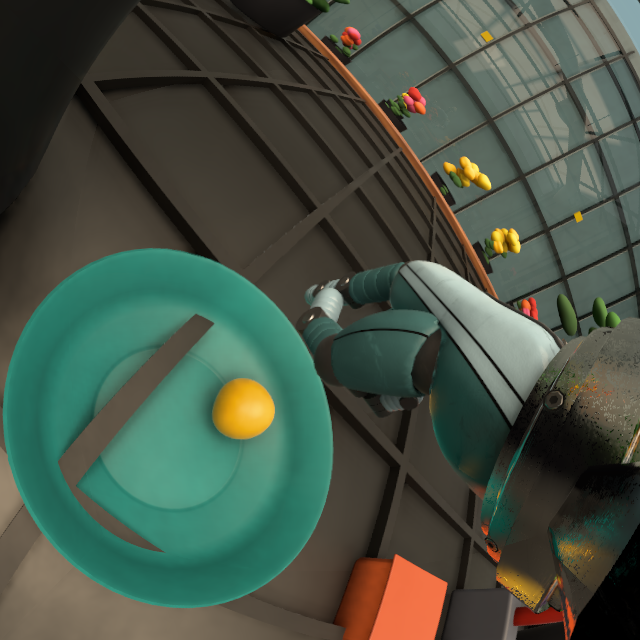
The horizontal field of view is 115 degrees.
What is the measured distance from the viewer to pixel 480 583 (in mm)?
451

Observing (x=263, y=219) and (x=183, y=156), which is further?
(x=263, y=219)

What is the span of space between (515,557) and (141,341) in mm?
226

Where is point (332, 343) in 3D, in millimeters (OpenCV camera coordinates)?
(4, 8, 104)

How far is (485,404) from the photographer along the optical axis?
0.056m

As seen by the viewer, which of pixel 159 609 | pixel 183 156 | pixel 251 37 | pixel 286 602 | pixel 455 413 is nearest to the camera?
pixel 455 413

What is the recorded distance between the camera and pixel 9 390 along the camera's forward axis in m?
0.091

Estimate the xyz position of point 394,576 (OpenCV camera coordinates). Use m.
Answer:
(0.070, 0.241, 0.227)

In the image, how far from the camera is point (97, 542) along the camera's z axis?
0.357 ft

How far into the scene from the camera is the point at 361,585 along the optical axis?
233 millimetres

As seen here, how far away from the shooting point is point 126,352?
0.187m

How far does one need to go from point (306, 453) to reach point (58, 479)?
176 millimetres

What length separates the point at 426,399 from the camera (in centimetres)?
52.0

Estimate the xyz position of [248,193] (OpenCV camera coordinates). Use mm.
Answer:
(-88, -155, 365)

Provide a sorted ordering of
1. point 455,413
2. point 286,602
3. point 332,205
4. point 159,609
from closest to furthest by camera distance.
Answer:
point 455,413 → point 159,609 → point 286,602 → point 332,205

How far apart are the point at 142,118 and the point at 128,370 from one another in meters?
0.283

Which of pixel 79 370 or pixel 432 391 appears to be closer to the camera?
pixel 432 391

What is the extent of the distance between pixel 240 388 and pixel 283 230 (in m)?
0.240

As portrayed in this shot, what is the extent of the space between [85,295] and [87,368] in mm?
46

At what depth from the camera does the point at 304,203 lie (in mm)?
441

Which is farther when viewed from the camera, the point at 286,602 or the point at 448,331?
the point at 286,602

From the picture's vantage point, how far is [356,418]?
1.070ft

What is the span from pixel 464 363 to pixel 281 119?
61.2cm
